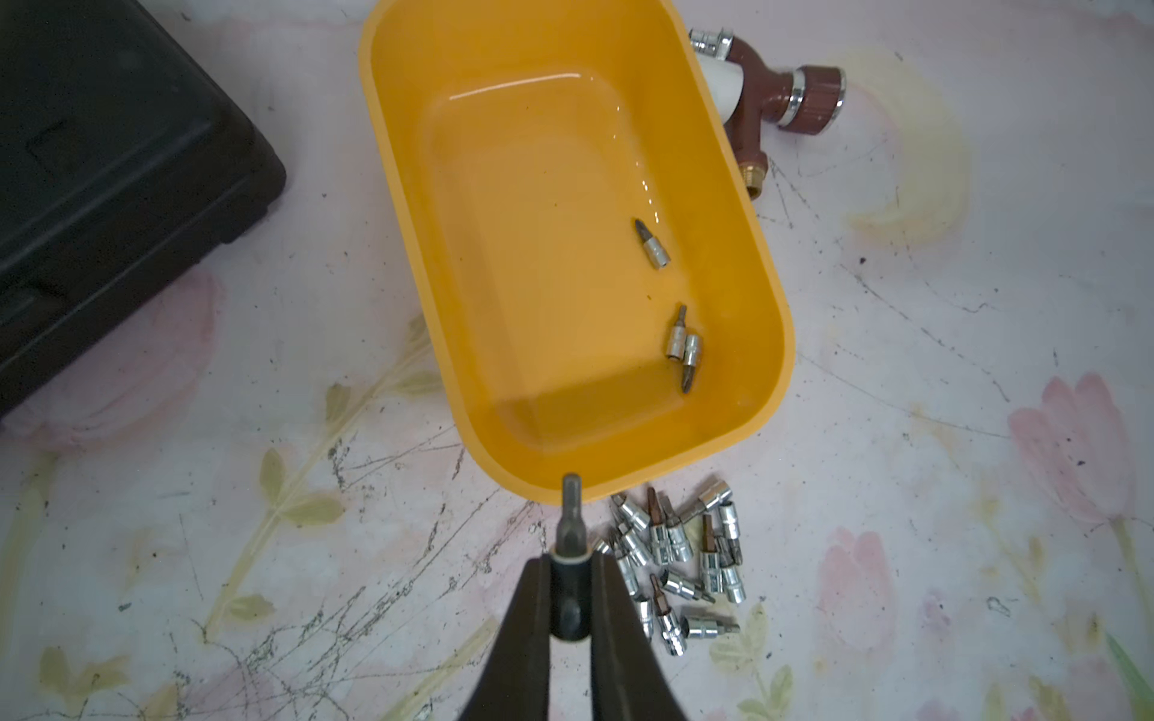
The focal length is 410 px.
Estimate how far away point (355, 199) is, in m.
0.237
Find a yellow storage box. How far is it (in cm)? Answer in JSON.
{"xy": [400, 186], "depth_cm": 17.4}
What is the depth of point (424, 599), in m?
0.212
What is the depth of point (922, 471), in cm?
26.9
